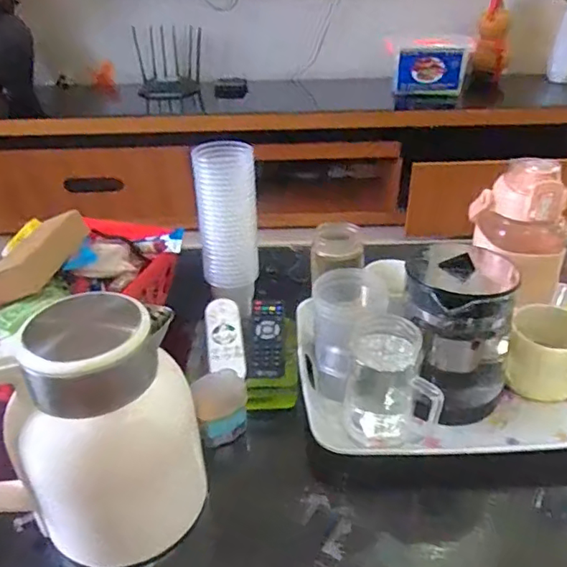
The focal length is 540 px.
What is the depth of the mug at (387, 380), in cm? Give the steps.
Edges: (389, 314), (389, 447)
Physical size across the line of sight ~ 14.5 cm
Apparent size = 447 - 314 = 133 px
Depth = focal length * physical size / apparent size = 540 * 14.5 / 133 = 58.9 cm
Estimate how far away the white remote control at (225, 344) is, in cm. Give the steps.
Edges: (230, 300), (238, 376)
Physical size across the line of sight ~ 10.0 cm
Apparent size = sqrt((238 - 230)**2 + (376 - 300)**2) = 76 px
Depth = focal length * physical size / apparent size = 540 * 10.0 / 76 = 71.1 cm
